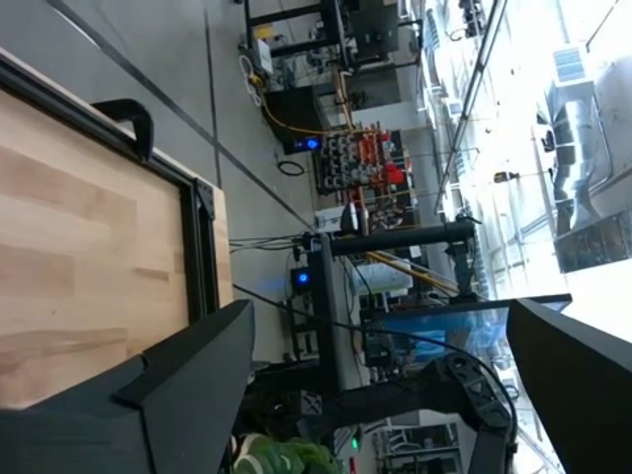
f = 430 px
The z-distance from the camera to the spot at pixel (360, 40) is 4.12 m.
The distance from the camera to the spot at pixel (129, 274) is 0.54 m.
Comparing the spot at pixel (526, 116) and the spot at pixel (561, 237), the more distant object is the spot at pixel (526, 116).
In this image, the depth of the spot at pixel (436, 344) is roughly 1.05 m.
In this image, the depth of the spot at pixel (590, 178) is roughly 3.31 m.
